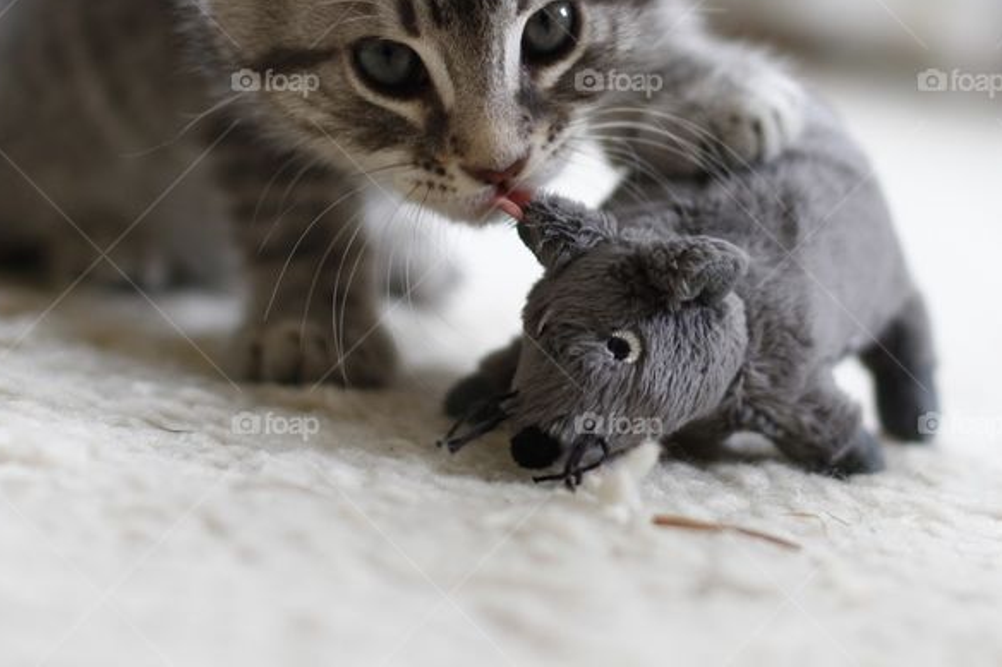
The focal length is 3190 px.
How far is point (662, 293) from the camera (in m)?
0.521
